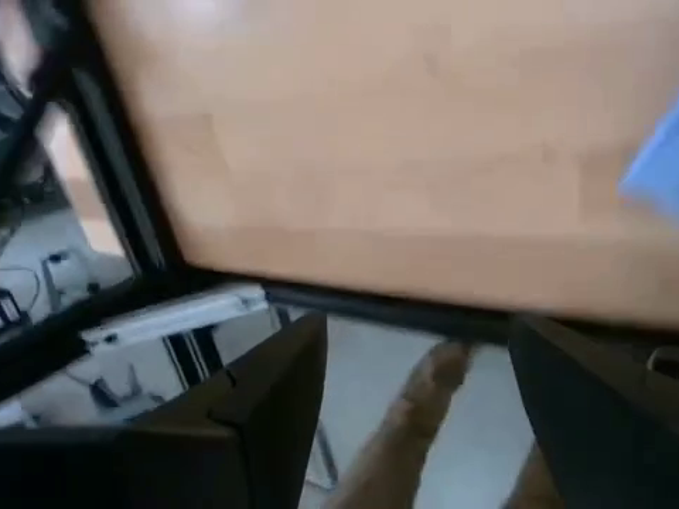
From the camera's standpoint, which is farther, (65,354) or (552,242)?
(65,354)

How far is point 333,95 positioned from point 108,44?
0.775 ft

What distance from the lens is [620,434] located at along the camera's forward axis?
6.2cm

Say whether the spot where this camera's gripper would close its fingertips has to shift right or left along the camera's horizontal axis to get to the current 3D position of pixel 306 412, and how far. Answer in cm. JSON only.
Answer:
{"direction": "left", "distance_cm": 2.7}

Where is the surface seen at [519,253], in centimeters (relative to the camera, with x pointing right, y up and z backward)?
(10.1, 0.0, -24.8)

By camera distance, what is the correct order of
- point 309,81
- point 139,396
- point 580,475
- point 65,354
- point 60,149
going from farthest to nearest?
point 139,396 > point 60,149 > point 65,354 > point 309,81 > point 580,475

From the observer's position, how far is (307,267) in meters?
0.36

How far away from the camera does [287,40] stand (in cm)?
28.5

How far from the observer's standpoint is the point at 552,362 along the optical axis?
81 millimetres

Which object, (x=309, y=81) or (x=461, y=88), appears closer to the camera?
(x=461, y=88)

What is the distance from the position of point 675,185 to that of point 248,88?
26.4 centimetres

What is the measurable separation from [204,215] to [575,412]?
0.39 metres

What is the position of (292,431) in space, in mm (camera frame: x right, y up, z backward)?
(-8, -30, -80)

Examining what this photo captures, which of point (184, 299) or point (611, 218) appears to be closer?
point (611, 218)

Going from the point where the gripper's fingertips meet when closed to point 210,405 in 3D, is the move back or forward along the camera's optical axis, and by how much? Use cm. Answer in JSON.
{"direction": "back", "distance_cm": 4.4}

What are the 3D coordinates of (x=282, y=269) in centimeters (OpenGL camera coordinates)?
(-4.6, -1.2, -38.3)

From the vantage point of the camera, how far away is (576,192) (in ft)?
0.71

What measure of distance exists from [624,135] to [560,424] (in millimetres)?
166

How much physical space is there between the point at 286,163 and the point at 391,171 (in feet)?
0.29

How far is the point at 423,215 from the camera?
27.7 cm

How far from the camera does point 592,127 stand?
20.0cm

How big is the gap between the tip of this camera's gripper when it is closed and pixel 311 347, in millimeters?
32

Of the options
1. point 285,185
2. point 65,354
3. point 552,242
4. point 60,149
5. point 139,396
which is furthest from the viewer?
point 139,396

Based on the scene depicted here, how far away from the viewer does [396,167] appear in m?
0.27

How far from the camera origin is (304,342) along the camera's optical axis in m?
0.09

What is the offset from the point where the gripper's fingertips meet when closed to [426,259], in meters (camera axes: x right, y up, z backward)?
(0.035, 0.015, -0.181)

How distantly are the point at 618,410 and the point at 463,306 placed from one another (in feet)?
0.75
